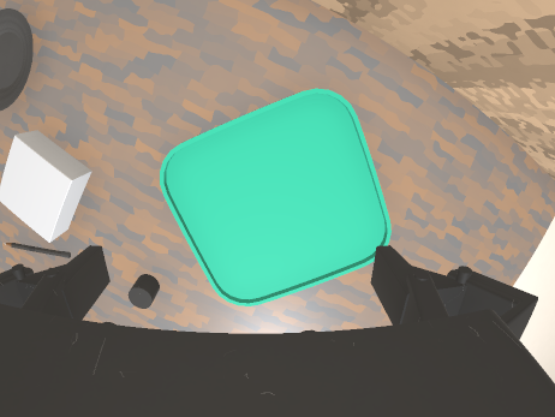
> Work out whether the box at x=42, y=184 or the pencil at x=40, y=250 is the more distant one.
The pencil
> camera to the plate at x=0, y=59 distance pls
11.9 inches
> How far off is the cylinder at x=144, y=291 from whoever took this picture?
15.2 inches
> What depth would a depth sensor at the camera report for the tray at x=279, y=198?
15.2 inches
> In the actual world, the point at x=531, y=126 is how far from the cylinder at x=144, y=291?
20.5 inches
